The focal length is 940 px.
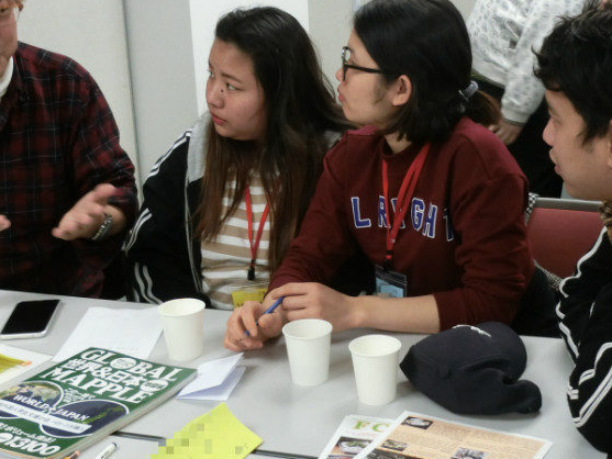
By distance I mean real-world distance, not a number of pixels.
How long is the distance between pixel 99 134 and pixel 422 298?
98cm

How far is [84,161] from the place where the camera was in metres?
2.28

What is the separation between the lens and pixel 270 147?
2098mm

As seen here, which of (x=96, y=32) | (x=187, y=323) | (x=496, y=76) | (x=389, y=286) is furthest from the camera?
(x=96, y=32)

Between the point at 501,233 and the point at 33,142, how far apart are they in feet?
3.63

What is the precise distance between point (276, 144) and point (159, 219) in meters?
0.33

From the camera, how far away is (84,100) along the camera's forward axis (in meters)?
2.28

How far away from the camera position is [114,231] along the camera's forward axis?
2.23 meters

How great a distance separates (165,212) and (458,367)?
1.02 meters

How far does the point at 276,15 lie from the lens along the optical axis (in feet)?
6.84

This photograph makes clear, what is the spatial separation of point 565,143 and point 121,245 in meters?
1.27

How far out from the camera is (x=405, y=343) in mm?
1623

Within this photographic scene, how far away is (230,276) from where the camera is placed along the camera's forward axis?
7.06 feet

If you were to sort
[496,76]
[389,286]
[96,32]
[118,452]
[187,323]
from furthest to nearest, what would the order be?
[96,32]
[496,76]
[389,286]
[187,323]
[118,452]

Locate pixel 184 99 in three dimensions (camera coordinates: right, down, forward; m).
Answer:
(-0.47, -0.50, 3.66)

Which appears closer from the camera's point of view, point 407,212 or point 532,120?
point 407,212

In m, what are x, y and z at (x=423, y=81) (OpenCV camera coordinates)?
(0.23, -0.29, 1.82)

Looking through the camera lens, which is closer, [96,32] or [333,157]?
[333,157]

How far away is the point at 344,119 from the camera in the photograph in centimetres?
216

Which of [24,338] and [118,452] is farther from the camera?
[24,338]

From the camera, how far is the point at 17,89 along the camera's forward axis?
2.18m

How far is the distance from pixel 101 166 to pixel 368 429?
47.1 inches

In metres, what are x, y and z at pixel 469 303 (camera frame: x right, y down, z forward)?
(0.30, 0.14, 1.71)
